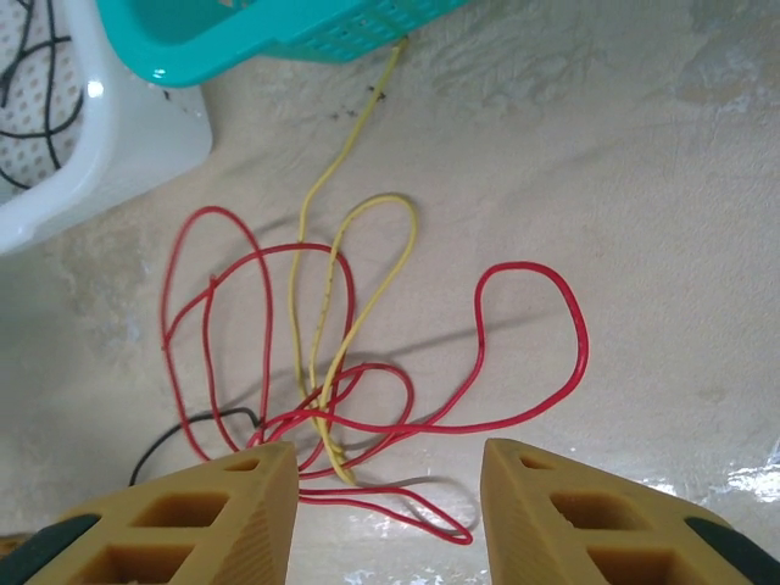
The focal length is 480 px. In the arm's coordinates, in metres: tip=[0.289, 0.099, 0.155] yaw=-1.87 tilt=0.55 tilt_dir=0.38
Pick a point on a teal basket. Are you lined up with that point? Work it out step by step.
Teal basket: at (177, 43)
Where the gripper would land: (501, 346)
Gap right in the image ≈ -0.093 m
Gap up in the image ≈ 0.112 m
Image right, in the arm's axes = (cos(yaw), sin(yaw)) = (cos(-1.87), sin(-1.87)) = (-0.295, -0.956)
Image up, in the arm's axes = (-sin(yaw), cos(yaw)) = (0.956, -0.295)
Move = gap right × image right + gap up × image up = -0.093 × (-0.295, -0.956) + 0.112 × (0.956, -0.295) = (0.135, 0.056) m
Goal = tip + move = (0.289, 0.099) + (0.135, 0.056) = (0.424, 0.155) m
Length of the move = √(0.135² + 0.056²) = 0.146 m
Lined up (within 0.02 m)? 0.146 ≥ 0.02, so no
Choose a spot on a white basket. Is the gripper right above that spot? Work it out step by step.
White basket: at (144, 133)
Where the gripper would land: (501, 346)
Gap right in the image ≈ -0.137 m
Gap up in the image ≈ 0.094 m
Image right, in the arm's axes = (cos(yaw), sin(yaw)) = (cos(-1.87), sin(-1.87)) = (-0.295, -0.956)
Image up, in the arm's axes = (-sin(yaw), cos(yaw)) = (0.956, -0.295)
Move = gap right × image right + gap up × image up = -0.137 × (-0.295, -0.956) + 0.094 × (0.956, -0.295) = (0.130, 0.103) m
Goal = tip + move = (0.289, 0.099) + (0.130, 0.103) = (0.419, 0.202) m
Length of the move = √(0.130² + 0.103²) = 0.166 m
Lined up (within 0.02 m)? 0.166 ≥ 0.02, so no
